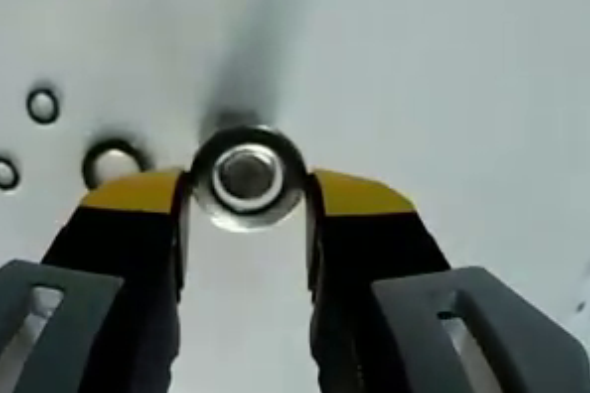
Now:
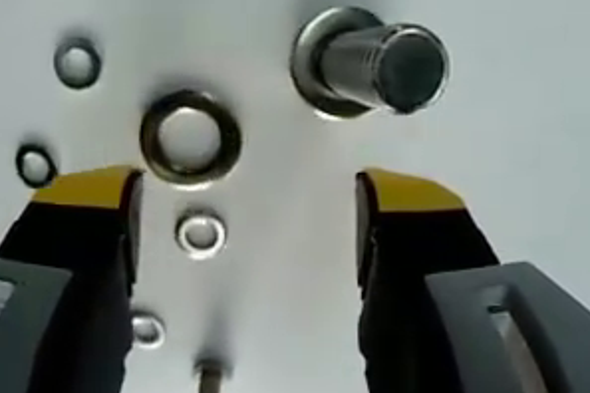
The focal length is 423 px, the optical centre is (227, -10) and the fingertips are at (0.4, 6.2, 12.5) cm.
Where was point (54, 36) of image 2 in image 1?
[27, 83]
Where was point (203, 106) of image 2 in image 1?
[130, 153]
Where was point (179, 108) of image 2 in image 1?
[113, 150]
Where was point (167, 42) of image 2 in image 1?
[113, 97]
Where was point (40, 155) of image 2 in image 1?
[8, 166]
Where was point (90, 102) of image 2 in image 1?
[49, 134]
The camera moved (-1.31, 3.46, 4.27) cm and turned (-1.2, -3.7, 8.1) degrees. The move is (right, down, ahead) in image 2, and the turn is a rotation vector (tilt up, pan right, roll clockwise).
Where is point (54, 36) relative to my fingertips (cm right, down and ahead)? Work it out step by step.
Match in image 1: (27, 83)
Lens distortion: too large to triangulate
Depth ~ 14.5 cm
Right of the camera ~ -6.3 cm
Down from the camera ~ 1.7 cm
Offset = (right, down, depth) - fingertips = (-6.3, 1.7, 14.5) - (0.4, 6.2, 12.5) = (-6.7, -4.5, 2.0) cm
Between the fingers? no
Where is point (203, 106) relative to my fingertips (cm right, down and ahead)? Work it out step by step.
Match in image 1: (130, 153)
Lens distortion: too large to triangulate
Depth ~ 13.9 cm
Right of the camera = (x - centre x) * depth / focal length = (203 - 227) * 13.9 / 423 = -0.8 cm
Down from the camera = (y - centre y) * depth / focal length = (106 - (-10)) * 13.9 / 423 = 3.8 cm
Offset = (right, down, depth) - fingertips = (-0.8, 3.8, 13.9) - (0.4, 6.2, 12.5) = (-1.2, -2.4, 1.4) cm
Between the fingers? no
